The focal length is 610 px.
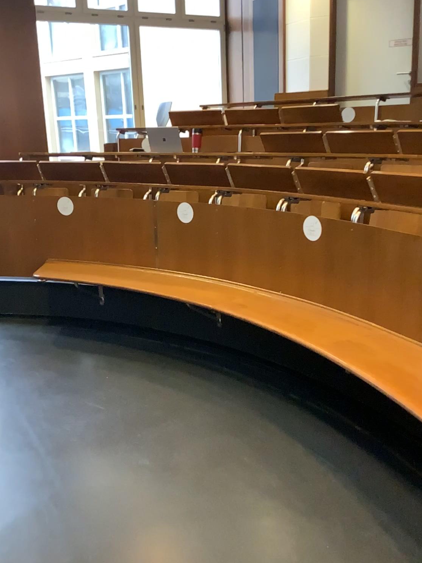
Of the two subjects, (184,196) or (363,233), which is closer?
(363,233)

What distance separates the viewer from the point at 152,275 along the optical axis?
409cm

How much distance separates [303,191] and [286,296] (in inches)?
24.6

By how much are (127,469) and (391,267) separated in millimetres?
1538

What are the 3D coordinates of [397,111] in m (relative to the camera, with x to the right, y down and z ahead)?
(1.51, -1.37, 4.81)

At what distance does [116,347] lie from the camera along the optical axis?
4.20 m

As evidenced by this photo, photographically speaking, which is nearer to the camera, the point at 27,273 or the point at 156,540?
the point at 156,540

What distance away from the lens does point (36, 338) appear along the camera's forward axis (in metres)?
4.39

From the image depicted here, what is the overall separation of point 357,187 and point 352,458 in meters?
1.39

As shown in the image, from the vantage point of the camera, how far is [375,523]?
2312 mm

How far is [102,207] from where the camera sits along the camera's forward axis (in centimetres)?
447

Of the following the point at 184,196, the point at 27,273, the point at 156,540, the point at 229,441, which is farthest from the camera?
the point at 27,273

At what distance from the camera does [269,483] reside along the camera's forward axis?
2594 mm

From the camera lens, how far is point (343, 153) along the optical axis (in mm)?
4071

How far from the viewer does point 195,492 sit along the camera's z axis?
255 centimetres

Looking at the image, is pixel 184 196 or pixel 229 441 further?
pixel 184 196

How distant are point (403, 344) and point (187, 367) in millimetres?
1507

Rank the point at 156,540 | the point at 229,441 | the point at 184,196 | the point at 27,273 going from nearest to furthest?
the point at 156,540, the point at 229,441, the point at 184,196, the point at 27,273

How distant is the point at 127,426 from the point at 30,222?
223 centimetres

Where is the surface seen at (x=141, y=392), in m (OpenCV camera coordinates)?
(-0.40, 0.64, 3.50)

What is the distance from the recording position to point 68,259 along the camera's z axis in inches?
184

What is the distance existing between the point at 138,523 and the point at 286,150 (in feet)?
9.84

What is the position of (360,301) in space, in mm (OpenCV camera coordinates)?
(773, 104, 3114)
